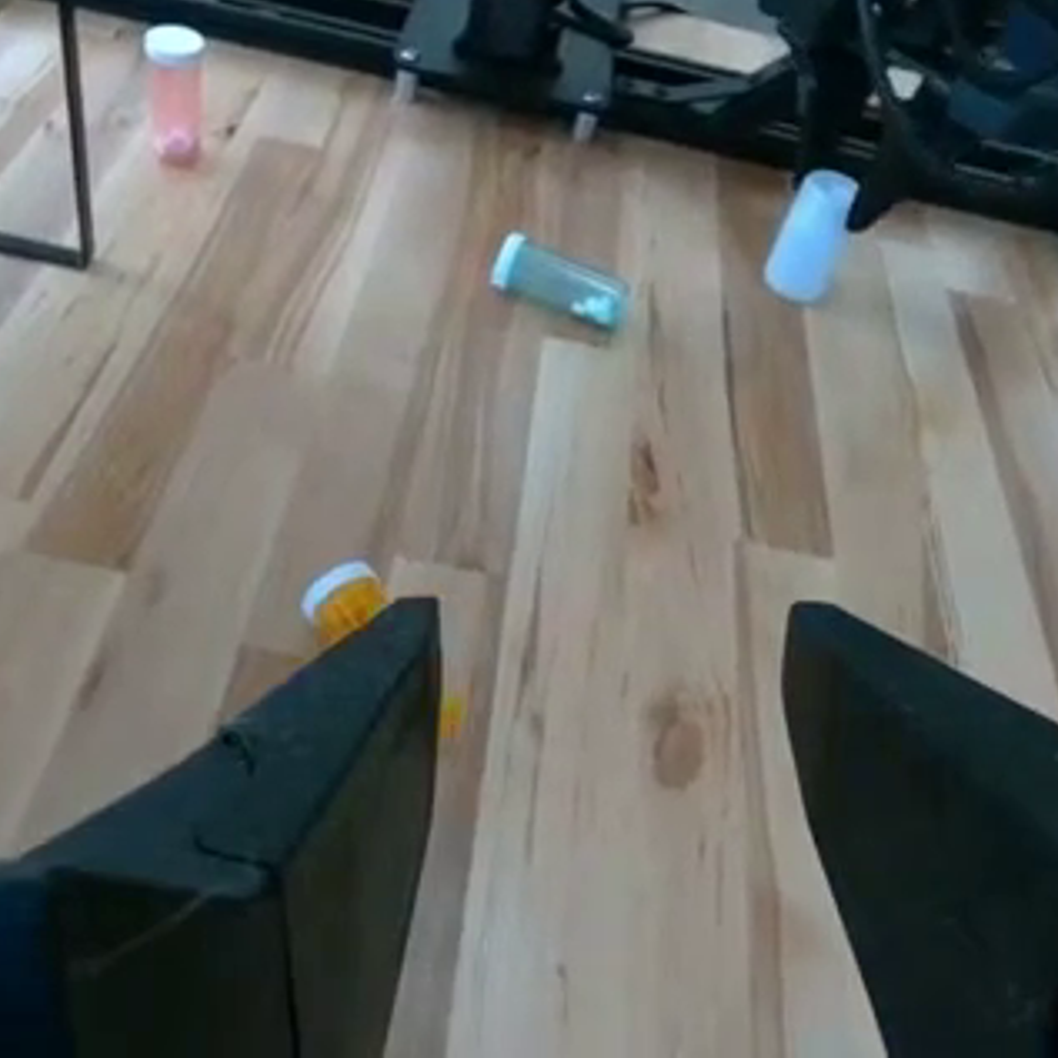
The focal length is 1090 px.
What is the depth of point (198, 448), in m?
0.414
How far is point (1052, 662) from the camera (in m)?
0.425
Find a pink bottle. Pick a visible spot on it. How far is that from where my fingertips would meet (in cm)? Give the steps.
Where the fingertips would meet: pixel (634, 655), depth ≈ 11.0 cm
Pink bottle: pixel (175, 45), depth ≈ 49.6 cm
Ahead = object depth - fingertip depth = 49.6 - 11.0 = 38.6 cm
Right of the fingertips ≈ -17.6 cm
Down from the fingertips ≈ -21.3 cm
Total distance = √(ahead² + right² + down²) = √(38.6² + (-17.6)² + (-21.3)²) = 47.5 cm
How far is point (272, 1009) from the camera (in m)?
0.054
